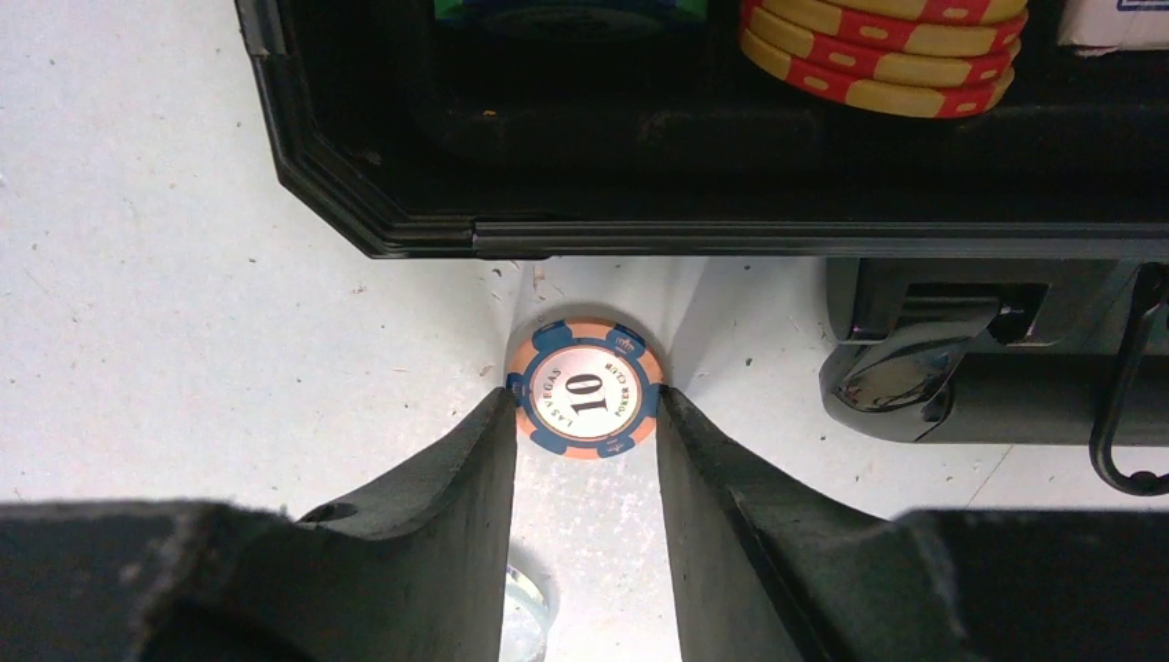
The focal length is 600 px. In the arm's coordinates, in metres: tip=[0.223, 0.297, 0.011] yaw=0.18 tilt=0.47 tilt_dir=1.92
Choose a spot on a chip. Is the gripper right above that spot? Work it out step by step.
Chip: pixel (586, 368)
Spot straight below the gripper: (587, 401)
Offset right in the image ≈ 0.000 m
Offset up in the image ≈ 0.010 m
Image right, in the arm's axes = (cos(yaw), sin(yaw)) = (cos(0.18), sin(0.18)) = (0.984, 0.179)
Image up, in the arm's axes = (-sin(yaw), cos(yaw)) = (-0.179, 0.984)
Move = offset right × image right + offset up × image up = 0.000 × (0.984, 0.179) + 0.010 × (-0.179, 0.984) = (-0.002, 0.010) m
New position = tip + move = (0.223, 0.297) + (-0.002, 0.010) = (0.221, 0.307) m
Length of the move = √((-0.002)² + 0.010²) = 0.010 m
Lined up (within 0.02 m)? 0.010 < 0.02, so yes
